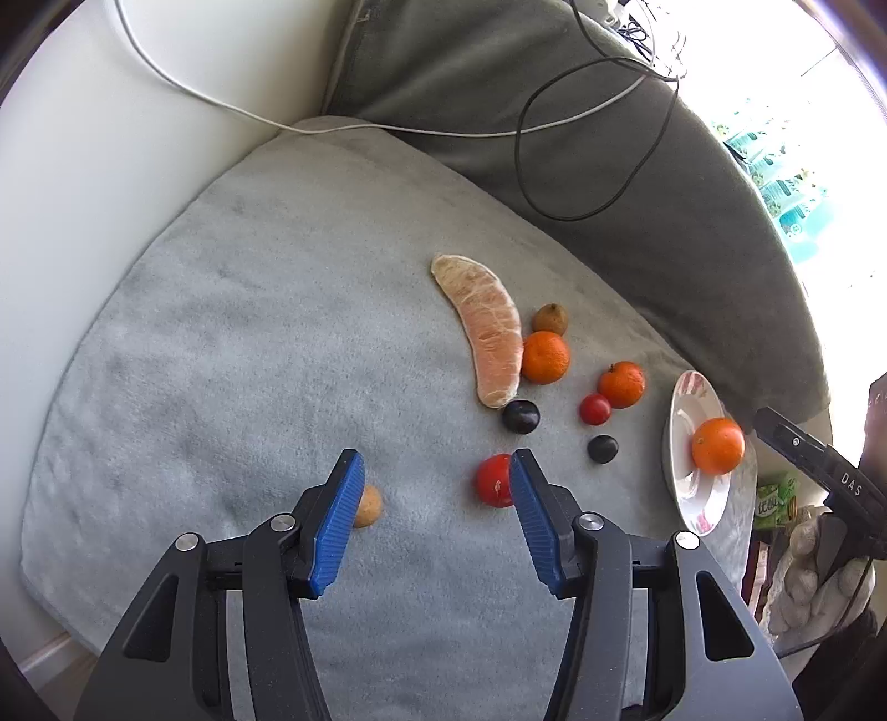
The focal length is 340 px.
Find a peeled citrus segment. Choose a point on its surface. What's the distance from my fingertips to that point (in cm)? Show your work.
Where the fingertips would meet: at (436, 457), depth ≈ 13.1 cm
Peeled citrus segment: at (488, 311), depth ≈ 22.4 cm
Ahead = object depth − fingertip depth = 22.4 − 13.1 = 9.3 cm
Right of the fingertips ≈ 3.4 cm
Down from the fingertips ≈ -7.3 cm
Straight-line distance = √(ahead² + right² + down²) = √(9.3² + 3.4² + (-7.3)²) = 12.3 cm
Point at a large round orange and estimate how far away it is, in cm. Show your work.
Position in the image: (546, 351)
Opposite edges: (544, 383), (548, 331)
Size in the image = √((548 − 544)² + (383 − 331)²) = 52 px
Actual size ≈ 3.6 cm
Depth = focal length × actual size ÷ size in the image = 340 × 3.6 ÷ 52 = 23.5 cm
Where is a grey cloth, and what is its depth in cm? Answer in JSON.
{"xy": [688, 246], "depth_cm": 25.5}
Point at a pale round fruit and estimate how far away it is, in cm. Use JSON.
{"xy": [371, 502], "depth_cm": 15.5}
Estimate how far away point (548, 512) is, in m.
0.08
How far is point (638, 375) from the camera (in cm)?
24.0
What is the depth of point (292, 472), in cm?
15.9
